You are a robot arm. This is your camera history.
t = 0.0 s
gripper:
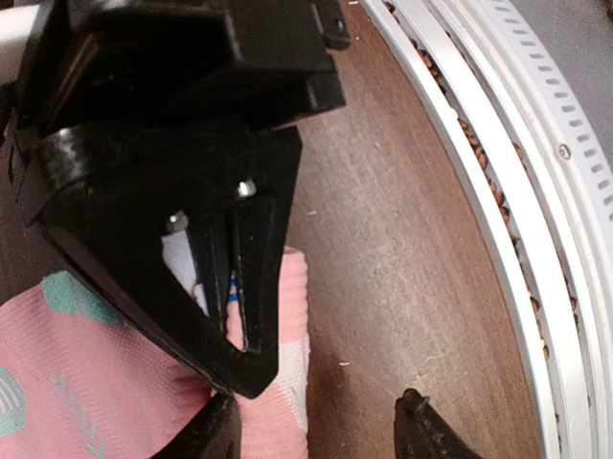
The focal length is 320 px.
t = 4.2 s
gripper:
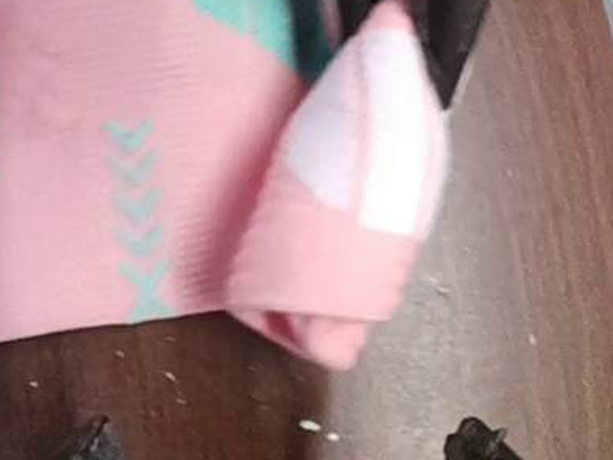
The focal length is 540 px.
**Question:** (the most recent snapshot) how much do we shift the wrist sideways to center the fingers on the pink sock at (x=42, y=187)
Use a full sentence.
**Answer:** The side offset from the fingertips to the pink sock at (x=42, y=187) works out to 2.3 in to the left.

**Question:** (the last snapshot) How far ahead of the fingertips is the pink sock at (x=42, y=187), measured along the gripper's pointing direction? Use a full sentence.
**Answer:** In the gripper's forward direction, the gap from the tips to the pink sock at (x=42, y=187) measures 1.7 in.

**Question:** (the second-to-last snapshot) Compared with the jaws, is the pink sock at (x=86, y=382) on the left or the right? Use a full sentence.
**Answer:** Compared with the jaws, the pink sock at (x=86, y=382) is off to the left.

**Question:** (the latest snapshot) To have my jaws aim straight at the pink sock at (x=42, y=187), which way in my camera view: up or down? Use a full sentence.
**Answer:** Pointing the TCP at the pink sock at (x=42, y=187) means moving it in the image up.

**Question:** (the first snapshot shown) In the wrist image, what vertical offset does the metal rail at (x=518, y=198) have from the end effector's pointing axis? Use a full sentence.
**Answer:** In the tool frame, the up-or-down offset from the tool line to the metal rail at (x=518, y=198) is 1.8 in up.

